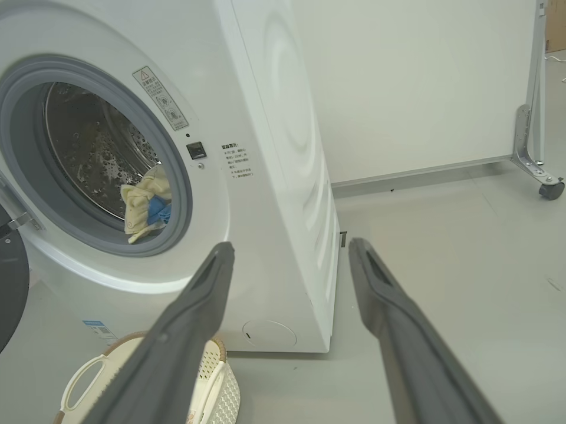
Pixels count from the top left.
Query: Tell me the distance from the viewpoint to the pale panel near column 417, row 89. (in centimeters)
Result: Somewhere near 79.8 centimeters.
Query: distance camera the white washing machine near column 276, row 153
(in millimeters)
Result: About 388 millimeters.
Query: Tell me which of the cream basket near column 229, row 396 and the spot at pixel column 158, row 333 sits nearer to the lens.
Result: The spot at pixel column 158, row 333 is closer.
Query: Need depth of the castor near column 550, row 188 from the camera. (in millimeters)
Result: Roughly 751 millimeters from the viewpoint.
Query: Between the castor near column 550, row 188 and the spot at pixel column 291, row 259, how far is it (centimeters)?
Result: Just about 80.1 centimeters.
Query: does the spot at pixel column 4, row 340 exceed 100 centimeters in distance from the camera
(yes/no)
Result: no
